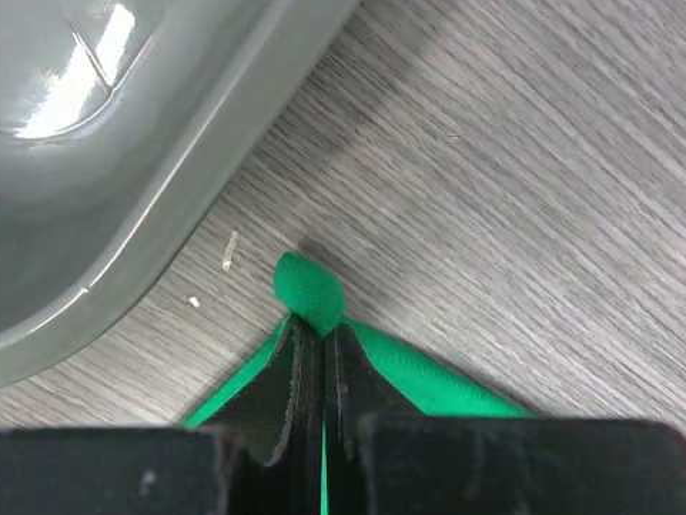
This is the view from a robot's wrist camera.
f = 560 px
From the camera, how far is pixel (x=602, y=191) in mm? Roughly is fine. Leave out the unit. 143
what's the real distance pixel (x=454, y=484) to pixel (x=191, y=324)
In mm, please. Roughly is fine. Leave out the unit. 129
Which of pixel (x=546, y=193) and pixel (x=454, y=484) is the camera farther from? pixel (x=546, y=193)
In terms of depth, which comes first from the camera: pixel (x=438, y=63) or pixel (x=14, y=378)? pixel (x=14, y=378)
